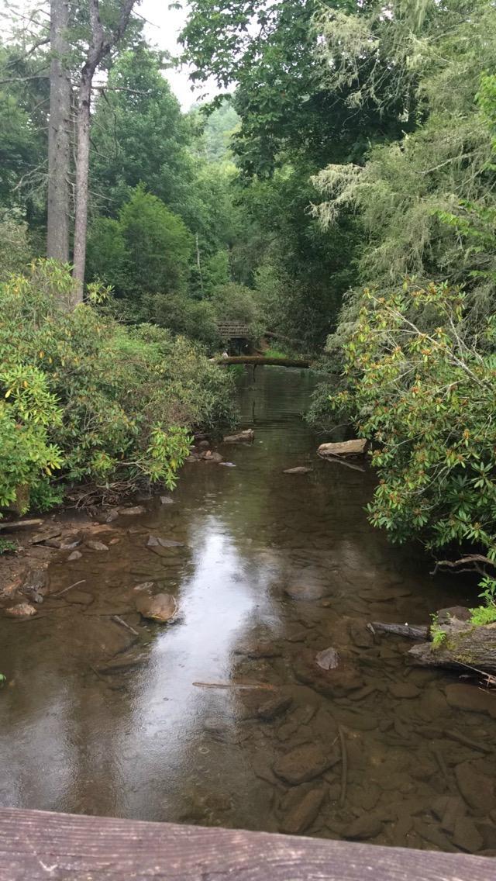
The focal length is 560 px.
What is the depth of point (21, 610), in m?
6.47
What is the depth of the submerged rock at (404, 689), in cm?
535.9
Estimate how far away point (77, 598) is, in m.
6.89
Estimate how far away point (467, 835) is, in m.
3.79
